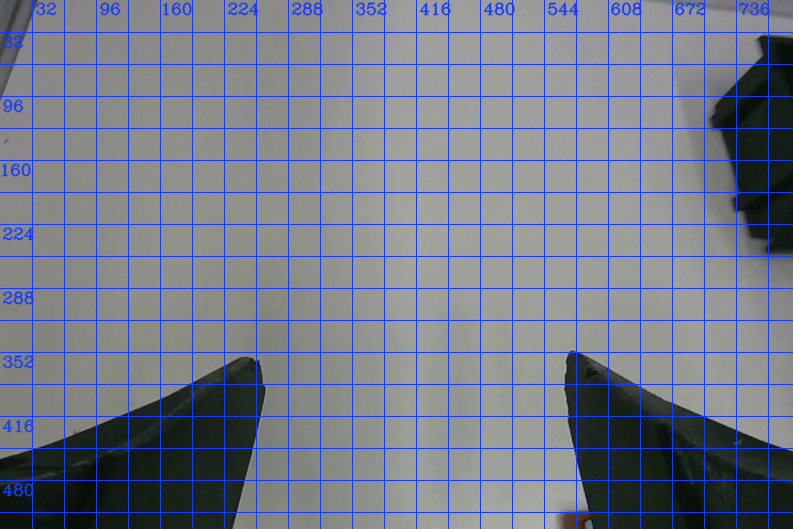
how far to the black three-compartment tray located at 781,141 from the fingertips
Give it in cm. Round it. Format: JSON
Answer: {"answer_cm": 44}
